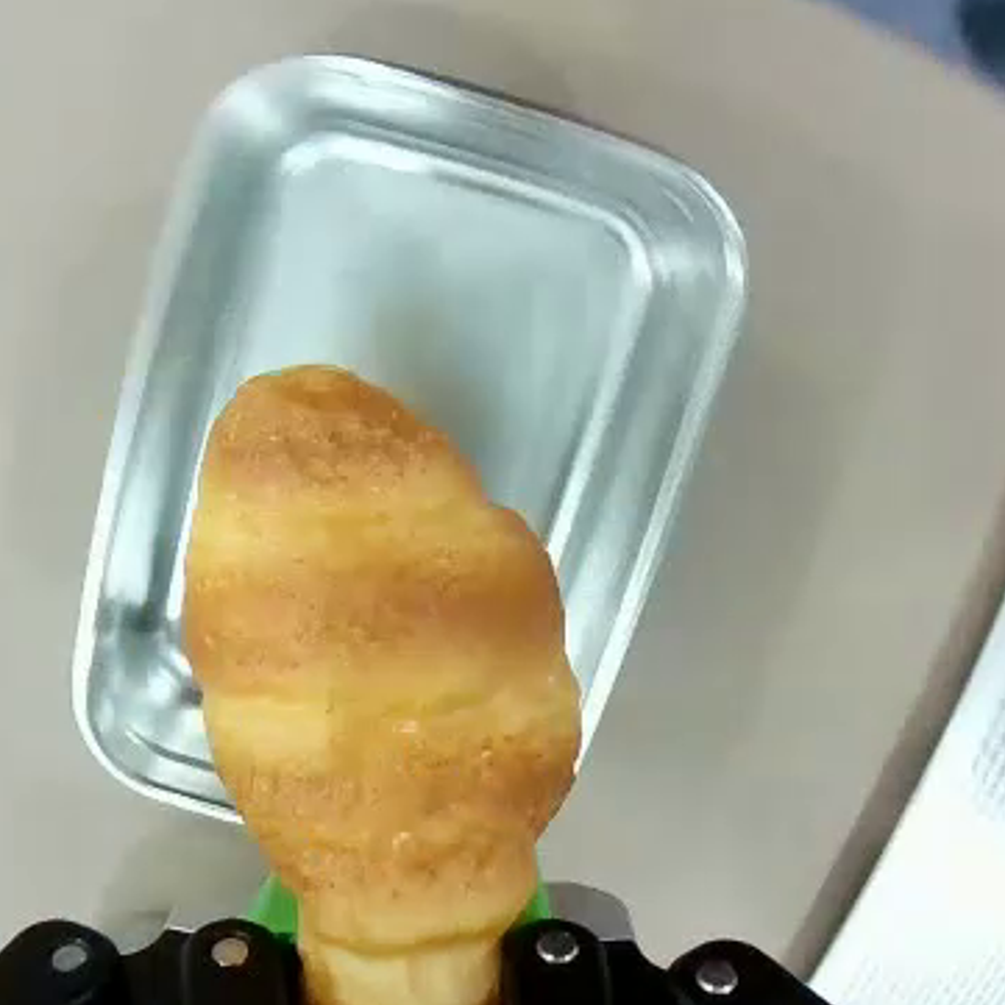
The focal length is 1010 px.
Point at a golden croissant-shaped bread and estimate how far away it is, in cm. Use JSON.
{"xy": [377, 694], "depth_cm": 10.2}
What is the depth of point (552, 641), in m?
0.115
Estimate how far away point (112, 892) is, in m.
0.322
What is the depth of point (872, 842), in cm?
31.9
